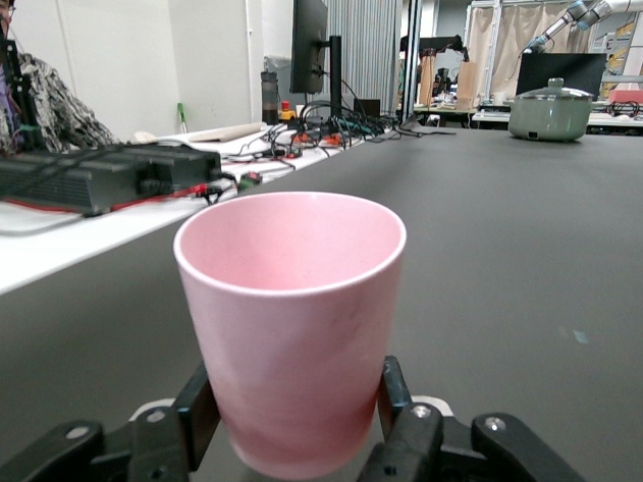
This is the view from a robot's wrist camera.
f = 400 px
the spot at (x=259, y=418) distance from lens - 4.6 inches
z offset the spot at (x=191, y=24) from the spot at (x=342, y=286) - 100.0 inches
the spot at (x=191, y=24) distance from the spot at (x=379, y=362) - 119.9 inches
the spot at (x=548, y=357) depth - 9.8 inches
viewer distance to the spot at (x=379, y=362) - 4.7 inches
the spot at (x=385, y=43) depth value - 105.9 inches
